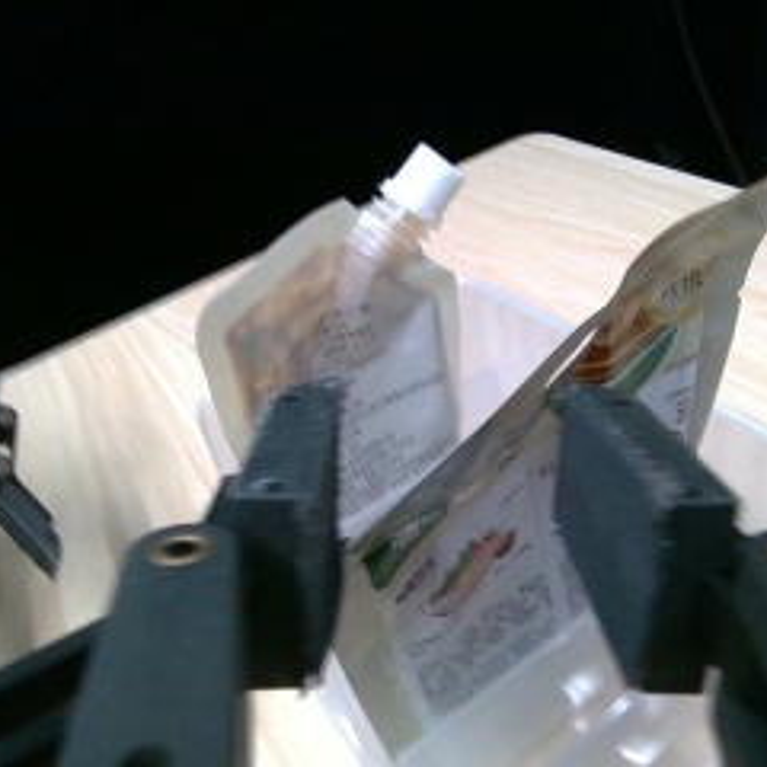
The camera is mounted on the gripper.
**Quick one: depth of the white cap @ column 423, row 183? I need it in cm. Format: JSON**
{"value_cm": 20.6}

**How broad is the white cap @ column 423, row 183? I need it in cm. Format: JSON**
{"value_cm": 1.7}

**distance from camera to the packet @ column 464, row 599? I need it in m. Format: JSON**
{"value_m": 0.174}

